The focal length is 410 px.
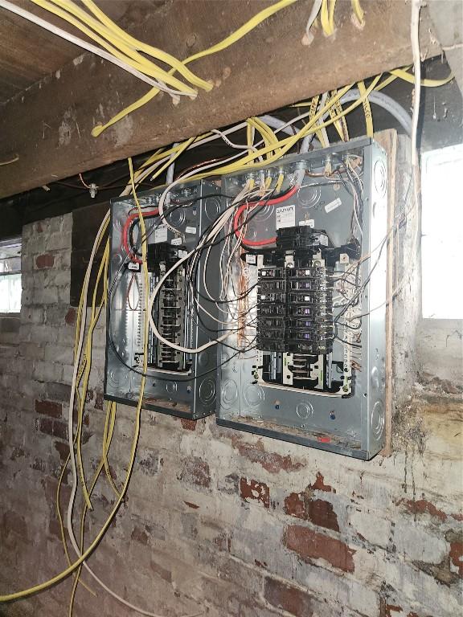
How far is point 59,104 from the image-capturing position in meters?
1.06

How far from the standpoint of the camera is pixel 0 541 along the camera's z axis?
188 centimetres

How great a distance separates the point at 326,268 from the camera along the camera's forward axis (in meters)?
1.00

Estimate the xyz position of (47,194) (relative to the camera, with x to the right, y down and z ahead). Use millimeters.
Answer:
(-798, -498, 1789)

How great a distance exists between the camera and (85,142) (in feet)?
3.34

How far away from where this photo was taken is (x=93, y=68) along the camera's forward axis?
983 mm

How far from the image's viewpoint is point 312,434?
1.01m

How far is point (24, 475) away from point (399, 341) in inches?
65.7

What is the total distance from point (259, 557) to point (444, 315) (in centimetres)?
85

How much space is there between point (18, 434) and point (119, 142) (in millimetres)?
1461

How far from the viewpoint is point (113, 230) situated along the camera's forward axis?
136 cm

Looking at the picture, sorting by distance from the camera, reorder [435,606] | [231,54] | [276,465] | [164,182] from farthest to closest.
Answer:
[164,182]
[276,465]
[435,606]
[231,54]

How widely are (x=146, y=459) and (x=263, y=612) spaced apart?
1.91ft

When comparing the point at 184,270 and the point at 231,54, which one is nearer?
the point at 231,54

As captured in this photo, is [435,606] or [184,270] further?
[184,270]

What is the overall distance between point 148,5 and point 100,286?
0.98 metres

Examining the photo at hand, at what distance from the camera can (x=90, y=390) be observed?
1603 millimetres

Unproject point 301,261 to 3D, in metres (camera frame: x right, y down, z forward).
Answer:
(0.17, -0.12, 1.02)

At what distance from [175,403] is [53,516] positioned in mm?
894

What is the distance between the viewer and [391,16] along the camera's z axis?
639mm

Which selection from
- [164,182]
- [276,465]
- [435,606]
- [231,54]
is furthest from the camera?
[164,182]

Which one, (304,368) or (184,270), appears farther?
(184,270)

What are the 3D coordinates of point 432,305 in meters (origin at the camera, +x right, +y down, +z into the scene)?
(0.52, -0.01, 1.06)
